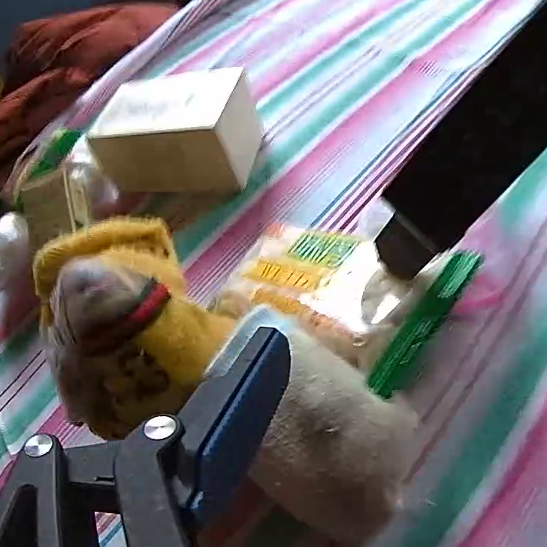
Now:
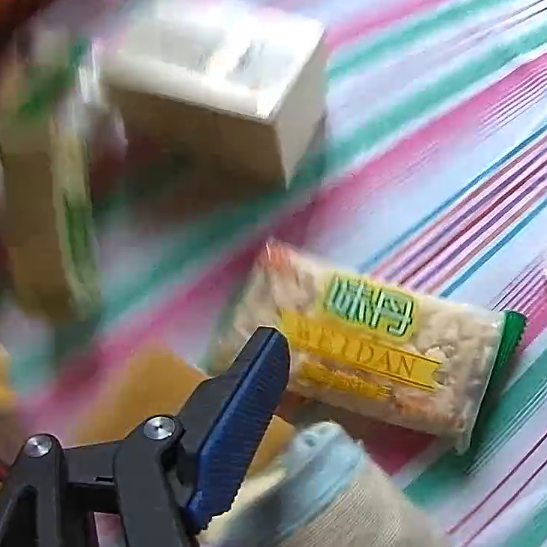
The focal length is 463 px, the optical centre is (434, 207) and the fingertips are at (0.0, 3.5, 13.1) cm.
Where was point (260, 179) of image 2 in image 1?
[221, 191]
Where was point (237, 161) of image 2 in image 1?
[201, 183]
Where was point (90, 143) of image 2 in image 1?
[91, 195]
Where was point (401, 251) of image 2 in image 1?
[340, 205]
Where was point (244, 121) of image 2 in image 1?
[193, 132]
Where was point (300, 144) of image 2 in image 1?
[247, 159]
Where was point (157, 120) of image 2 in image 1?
[135, 170]
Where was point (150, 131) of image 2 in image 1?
[133, 185]
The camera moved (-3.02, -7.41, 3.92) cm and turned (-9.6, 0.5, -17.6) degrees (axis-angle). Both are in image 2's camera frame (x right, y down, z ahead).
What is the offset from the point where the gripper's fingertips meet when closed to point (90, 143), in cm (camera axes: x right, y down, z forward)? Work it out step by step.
Match in image 1: (91, 195)
Lens distortion: too large to triangulate
Depth ≈ 16.5 cm
Right of the camera ≈ -15.6 cm
Down from the camera ≈ -2.9 cm
From the fingertips = (right, down, depth) - fingertips = (-15.6, -2.9, 16.5) - (0.0, 3.5, 13.1) = (-15.6, -6.4, 3.4) cm
Would closing now pinch that exact spot? no
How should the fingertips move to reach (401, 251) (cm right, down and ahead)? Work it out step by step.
Match in image 1: (340, 205)
Lens distortion: small
With the camera's turn undone = (340, 205) rotated by (9.6, -0.5, 17.6) degrees = (351, 98)
Parallax in y = 98 - 251 = -153 px
Pixels from centre = 98 - 207 = -109 px
Depth = (focal length × move down - pixels from centre × move ahead) / parallax = (463 × (-7.41) - (-109) × 3.92) / (-153) = (-3430.83 - (-427.28)) / (-153) = -3003.55 / (-153) = 19.6 cm
Right of the camera = (x - centre x) × depth / focal length = (401 - 434) × 19.6 / 463 = -1.4 cm
Down from the camera = (y - centre y) × depth / focal length = (251 - 207) × 19.6 / 463 = 1.9 cm
From the fingertips = (right, down, depth) - fingertips = (-1.4, 1.9, 19.6) - (0.0, 3.5, 13.1) = (-1.4, -1.6, 6.5) cm
Would closing now pinch that exact spot? no
